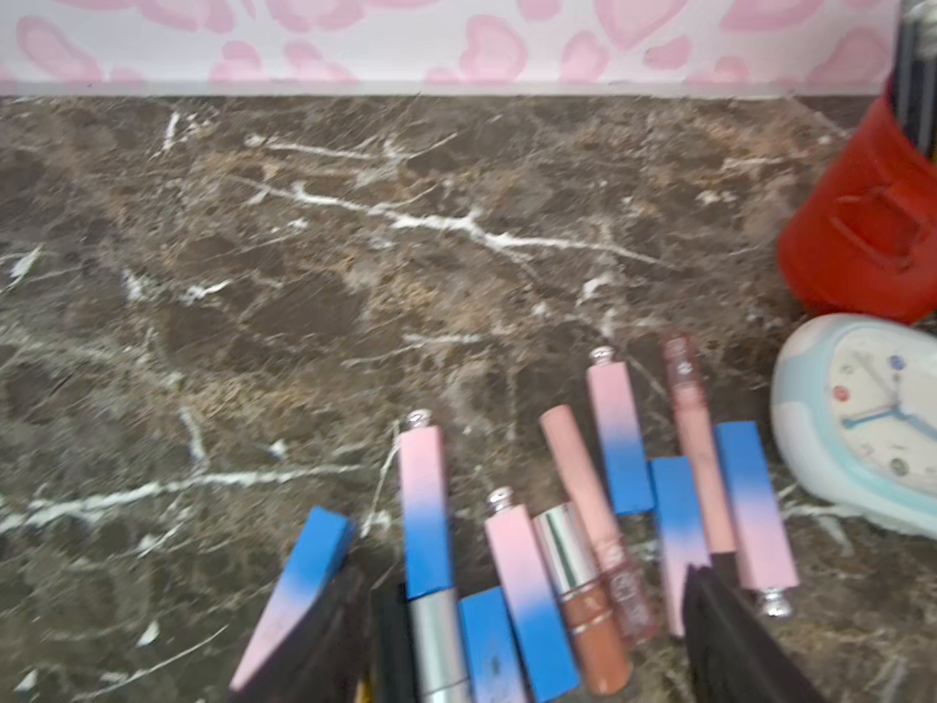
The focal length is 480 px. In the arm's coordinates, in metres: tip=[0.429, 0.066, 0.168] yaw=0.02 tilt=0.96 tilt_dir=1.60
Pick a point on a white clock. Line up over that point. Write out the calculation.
White clock: pixel (890, 407)
Spot straight below the gripper: (530, 559)
Offset right in the picture ~ 0.179 m
Offset up in the picture ~ 0.062 m
Picture right, in the arm's axes = (cos(yaw), sin(yaw)) = (cos(0.02), sin(0.02)) = (1.000, 0.020)
Picture up, in the arm's axes = (-sin(yaw), cos(yaw)) = (-0.020, 1.000)
Move = offset right * picture right + offset up * picture up = 0.179 * (1.000, 0.020) + 0.062 * (-0.020, 1.000) = (0.178, 0.066) m
Goal = tip + move = (0.429, 0.066) + (0.178, 0.066) = (0.607, 0.132) m
Length of the move = sqrt(0.178**2 + 0.066**2) = 0.190 m
Lined up before moving (within 0.02 m)? 0.190 >= 0.02, so no
